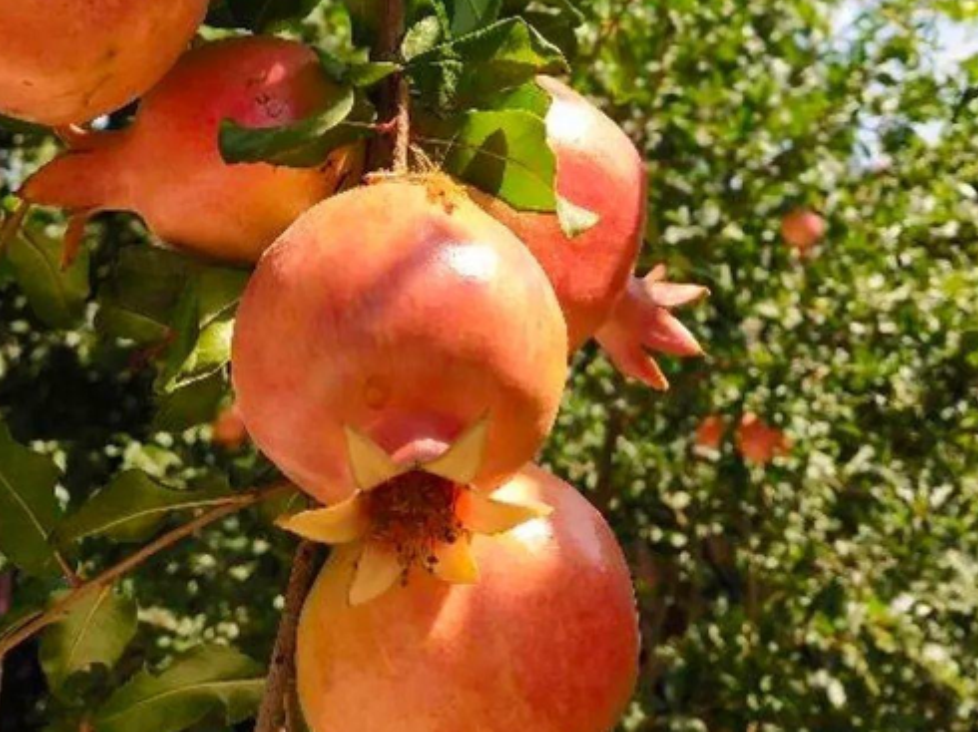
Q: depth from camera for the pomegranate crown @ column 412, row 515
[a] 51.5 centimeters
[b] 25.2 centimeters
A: [a] 51.5 centimeters
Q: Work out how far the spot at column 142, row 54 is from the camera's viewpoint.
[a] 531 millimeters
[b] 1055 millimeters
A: [a] 531 millimeters
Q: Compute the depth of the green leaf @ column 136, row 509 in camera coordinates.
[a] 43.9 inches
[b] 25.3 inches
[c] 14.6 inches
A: [b] 25.3 inches
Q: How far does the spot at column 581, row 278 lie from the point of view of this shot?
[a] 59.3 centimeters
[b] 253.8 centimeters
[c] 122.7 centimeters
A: [a] 59.3 centimeters
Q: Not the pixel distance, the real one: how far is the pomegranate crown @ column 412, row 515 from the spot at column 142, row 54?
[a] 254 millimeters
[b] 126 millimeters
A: [b] 126 millimeters
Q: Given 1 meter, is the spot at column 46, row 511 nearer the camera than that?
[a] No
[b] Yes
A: [b] Yes
